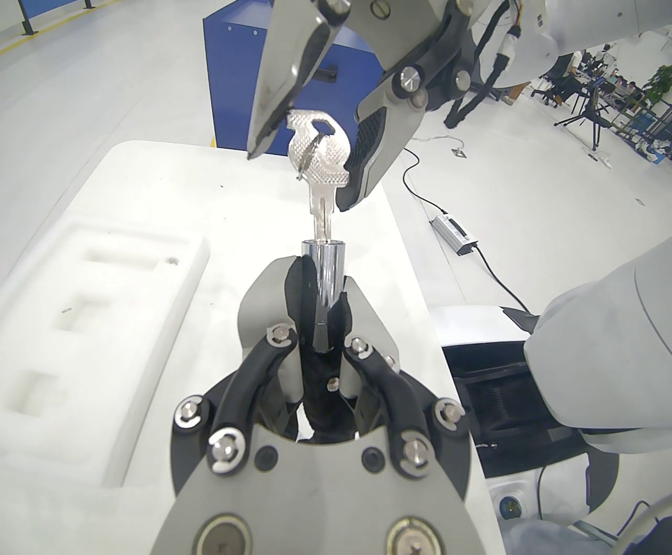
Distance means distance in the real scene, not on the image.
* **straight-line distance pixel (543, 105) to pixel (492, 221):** 4.30 m
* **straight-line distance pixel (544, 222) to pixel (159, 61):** 3.64 m
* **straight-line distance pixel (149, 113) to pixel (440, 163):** 2.25 m
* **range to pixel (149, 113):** 1.67 m
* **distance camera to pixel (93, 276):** 0.31 m
